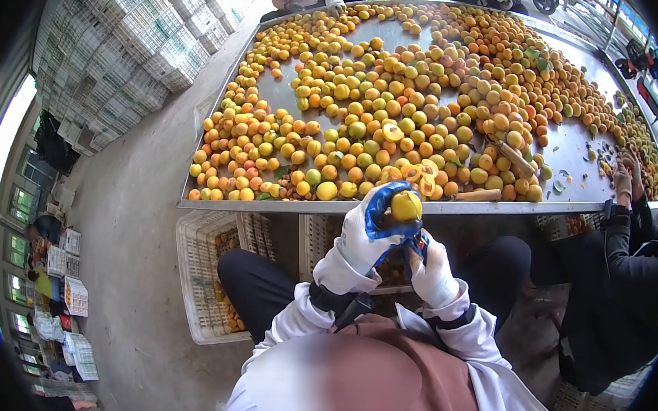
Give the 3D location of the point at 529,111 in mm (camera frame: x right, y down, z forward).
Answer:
(549, -256, 424)

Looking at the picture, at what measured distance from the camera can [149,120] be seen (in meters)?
1.816

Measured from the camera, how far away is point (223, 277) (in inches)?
18.79

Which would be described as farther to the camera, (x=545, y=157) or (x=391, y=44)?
(x=391, y=44)

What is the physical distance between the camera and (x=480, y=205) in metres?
0.412

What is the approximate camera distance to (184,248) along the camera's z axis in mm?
831

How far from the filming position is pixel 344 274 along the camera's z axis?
0.309 m

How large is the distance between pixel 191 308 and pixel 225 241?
39.1 centimetres

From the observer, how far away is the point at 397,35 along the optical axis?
2.339 feet

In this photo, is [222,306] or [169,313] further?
[169,313]

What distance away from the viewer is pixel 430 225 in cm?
87.3

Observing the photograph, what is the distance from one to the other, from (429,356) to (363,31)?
1102 millimetres

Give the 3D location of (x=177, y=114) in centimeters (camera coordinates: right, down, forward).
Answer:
(-130.7, -77.0, 158.9)

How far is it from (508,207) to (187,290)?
105.3 centimetres

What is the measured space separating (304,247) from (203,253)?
568mm

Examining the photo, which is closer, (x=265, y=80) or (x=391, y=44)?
(x=391, y=44)

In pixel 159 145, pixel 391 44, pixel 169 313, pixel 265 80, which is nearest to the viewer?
pixel 391 44

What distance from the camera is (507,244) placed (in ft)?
1.151

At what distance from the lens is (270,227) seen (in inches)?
39.94

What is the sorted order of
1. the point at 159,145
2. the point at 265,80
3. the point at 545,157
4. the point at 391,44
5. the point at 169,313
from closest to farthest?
the point at 545,157
the point at 391,44
the point at 265,80
the point at 169,313
the point at 159,145

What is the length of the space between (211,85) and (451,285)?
1928 mm

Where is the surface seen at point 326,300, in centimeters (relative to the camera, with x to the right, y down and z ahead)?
(-0.4, 14.2, 33.2)

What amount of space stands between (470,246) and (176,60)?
2.446m
